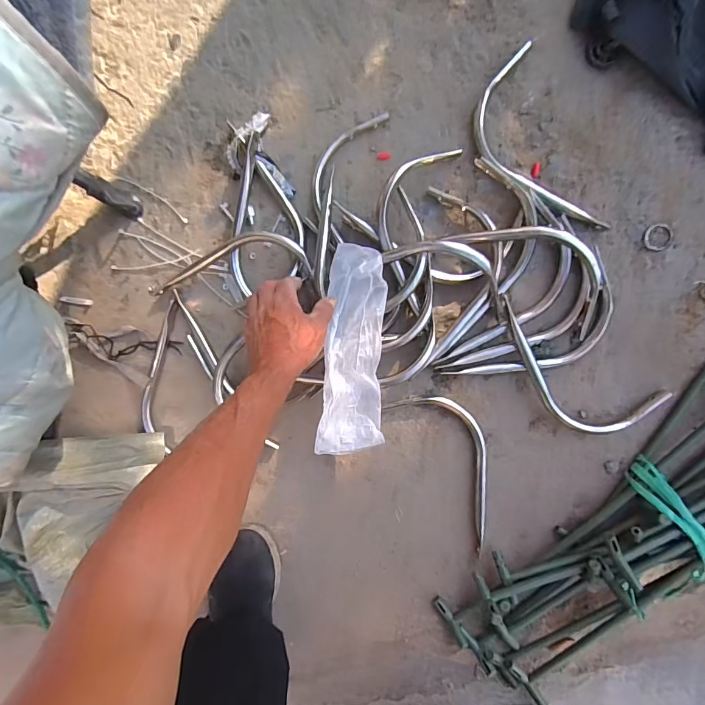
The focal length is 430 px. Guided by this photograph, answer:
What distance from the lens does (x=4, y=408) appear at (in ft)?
1.503

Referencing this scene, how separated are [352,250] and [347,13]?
0.335 m

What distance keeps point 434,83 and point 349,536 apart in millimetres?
654

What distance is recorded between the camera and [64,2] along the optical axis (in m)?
0.351

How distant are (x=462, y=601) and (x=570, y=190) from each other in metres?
0.599

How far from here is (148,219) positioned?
646 mm

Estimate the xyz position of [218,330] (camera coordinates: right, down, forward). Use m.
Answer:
(-0.200, -0.033, 0.644)

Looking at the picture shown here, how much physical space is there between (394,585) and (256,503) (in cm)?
24.0

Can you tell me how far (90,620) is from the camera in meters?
0.236

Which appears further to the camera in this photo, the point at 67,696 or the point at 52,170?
the point at 52,170

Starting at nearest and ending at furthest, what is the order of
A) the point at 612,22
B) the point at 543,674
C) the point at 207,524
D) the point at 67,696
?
the point at 67,696 → the point at 207,524 → the point at 612,22 → the point at 543,674

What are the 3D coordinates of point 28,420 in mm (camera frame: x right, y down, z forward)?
(-367, 77, 491)

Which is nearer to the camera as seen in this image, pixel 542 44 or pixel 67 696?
pixel 67 696

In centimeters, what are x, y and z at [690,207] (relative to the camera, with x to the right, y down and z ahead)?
(43.8, -18.8, 56.3)

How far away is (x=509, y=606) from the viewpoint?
0.579 metres

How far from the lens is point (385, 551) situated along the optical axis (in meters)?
0.646

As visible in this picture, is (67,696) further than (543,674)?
No

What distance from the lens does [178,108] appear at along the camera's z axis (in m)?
0.631

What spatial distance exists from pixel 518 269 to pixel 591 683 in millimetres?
590

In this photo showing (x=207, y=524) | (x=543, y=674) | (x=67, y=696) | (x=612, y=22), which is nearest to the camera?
(x=67, y=696)

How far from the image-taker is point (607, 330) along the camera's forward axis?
576 millimetres

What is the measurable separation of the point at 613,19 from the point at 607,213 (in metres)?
0.223

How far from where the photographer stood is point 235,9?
2.009 ft
